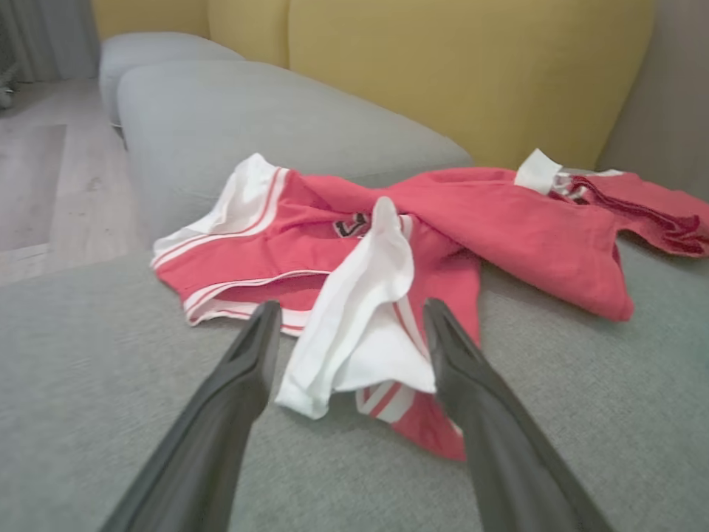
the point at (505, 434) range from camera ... 2.6 in
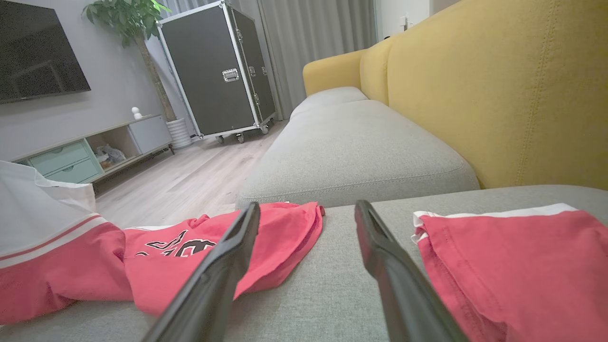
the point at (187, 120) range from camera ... 138.2 in
